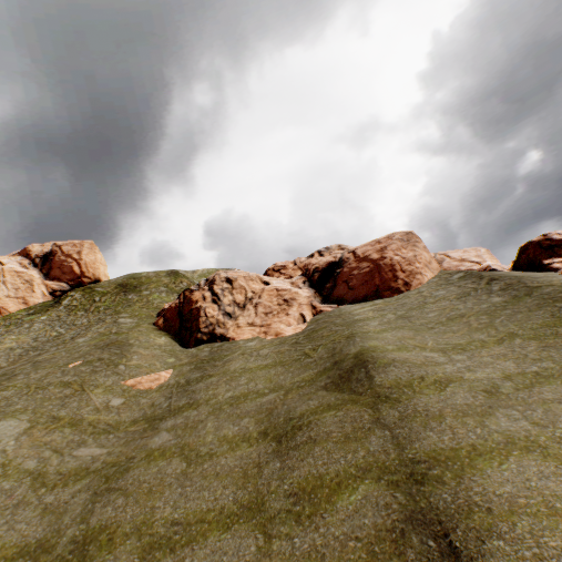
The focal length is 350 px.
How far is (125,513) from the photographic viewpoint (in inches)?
359

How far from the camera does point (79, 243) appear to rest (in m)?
55.3

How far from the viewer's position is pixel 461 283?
21746mm

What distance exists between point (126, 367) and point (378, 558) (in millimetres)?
19902

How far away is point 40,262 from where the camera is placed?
2076 inches

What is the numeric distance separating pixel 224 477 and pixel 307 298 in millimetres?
18768

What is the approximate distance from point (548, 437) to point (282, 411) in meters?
7.38

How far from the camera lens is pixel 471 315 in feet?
54.0

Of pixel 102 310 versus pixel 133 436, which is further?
pixel 102 310

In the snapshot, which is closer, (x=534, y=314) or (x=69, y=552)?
(x=69, y=552)

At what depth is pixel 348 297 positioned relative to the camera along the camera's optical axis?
88.4 ft

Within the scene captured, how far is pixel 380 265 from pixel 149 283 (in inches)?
1331

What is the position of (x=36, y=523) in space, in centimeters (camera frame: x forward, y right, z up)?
(986, -745, -740)

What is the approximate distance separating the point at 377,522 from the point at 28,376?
2418cm

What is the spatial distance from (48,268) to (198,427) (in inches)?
2049

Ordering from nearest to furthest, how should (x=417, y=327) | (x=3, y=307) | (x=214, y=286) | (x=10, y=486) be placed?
1. (x=10, y=486)
2. (x=417, y=327)
3. (x=214, y=286)
4. (x=3, y=307)

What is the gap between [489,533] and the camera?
5.52 metres

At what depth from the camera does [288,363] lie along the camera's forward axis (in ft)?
56.8

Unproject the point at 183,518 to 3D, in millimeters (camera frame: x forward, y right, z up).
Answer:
(8387, -2463, -5996)

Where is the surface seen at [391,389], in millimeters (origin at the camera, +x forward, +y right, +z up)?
(10855, 3371, -3376)

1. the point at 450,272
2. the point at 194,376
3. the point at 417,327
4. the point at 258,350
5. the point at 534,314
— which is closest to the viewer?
the point at 534,314

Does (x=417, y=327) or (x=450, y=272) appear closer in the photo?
(x=417, y=327)

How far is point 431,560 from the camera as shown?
18.0ft
